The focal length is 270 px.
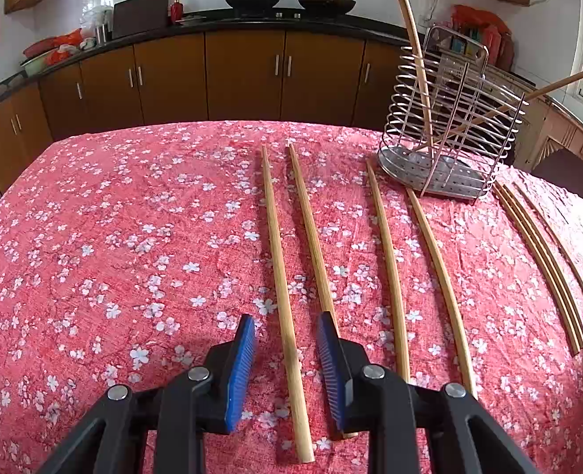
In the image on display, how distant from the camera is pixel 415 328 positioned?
147 mm

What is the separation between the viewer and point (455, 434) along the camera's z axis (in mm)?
46

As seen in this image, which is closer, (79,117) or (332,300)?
(332,300)

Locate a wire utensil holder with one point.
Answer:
(452, 124)

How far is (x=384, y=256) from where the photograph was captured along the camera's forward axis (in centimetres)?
18.5

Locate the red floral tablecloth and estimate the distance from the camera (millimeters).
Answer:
[111, 239], 176 millimeters

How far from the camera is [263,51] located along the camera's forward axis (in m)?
1.078

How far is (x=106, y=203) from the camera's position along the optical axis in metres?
0.207

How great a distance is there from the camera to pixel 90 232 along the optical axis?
0.179 metres

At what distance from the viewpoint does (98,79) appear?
1.027m

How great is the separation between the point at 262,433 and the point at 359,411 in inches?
2.56

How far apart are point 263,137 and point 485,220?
0.865 ft

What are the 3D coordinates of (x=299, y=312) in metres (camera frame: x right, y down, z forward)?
(0.005, 0.043, 0.151)

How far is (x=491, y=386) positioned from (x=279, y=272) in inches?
6.20

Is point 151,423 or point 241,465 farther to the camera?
point 241,465

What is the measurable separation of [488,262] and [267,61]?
129.8 centimetres

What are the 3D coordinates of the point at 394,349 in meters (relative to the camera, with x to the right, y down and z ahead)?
(0.059, 0.063, 0.137)

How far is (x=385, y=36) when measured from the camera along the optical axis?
41.94 inches

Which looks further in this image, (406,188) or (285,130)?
(285,130)
